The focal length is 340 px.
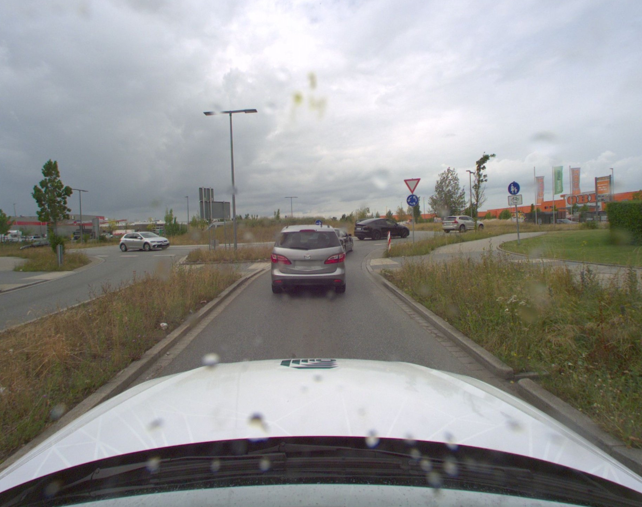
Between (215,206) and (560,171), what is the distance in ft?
191

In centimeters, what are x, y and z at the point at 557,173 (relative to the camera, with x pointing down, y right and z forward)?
(-1274, 3742, 5521)

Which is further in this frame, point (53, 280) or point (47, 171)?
point (47, 171)

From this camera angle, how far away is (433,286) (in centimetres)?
674

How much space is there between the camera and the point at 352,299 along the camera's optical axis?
730 centimetres

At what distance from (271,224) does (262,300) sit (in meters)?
26.7

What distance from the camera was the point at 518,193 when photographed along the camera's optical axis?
15.9m

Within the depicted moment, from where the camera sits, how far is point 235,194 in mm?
16017

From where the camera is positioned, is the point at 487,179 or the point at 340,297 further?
the point at 487,179

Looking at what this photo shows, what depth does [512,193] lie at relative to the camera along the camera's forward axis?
52.3 feet

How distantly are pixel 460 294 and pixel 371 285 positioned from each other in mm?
3425

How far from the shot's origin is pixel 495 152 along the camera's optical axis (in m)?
24.7

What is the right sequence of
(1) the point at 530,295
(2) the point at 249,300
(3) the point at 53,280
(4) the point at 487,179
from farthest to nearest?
1. (4) the point at 487,179
2. (3) the point at 53,280
3. (2) the point at 249,300
4. (1) the point at 530,295

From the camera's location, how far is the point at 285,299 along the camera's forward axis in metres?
7.35

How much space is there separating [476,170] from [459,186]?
132 feet

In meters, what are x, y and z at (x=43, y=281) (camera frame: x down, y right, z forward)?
(0.99, -10.01, 11.79)

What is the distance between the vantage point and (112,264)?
16685 millimetres

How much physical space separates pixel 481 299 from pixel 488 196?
23167 mm

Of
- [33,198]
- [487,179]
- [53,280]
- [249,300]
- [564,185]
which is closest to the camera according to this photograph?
[249,300]

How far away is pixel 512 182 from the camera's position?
1590cm

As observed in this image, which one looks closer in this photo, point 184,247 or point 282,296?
point 282,296

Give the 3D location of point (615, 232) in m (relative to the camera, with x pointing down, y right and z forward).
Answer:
(-0.87, 11.72, 14.15)

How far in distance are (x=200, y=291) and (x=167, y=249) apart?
69.4 feet
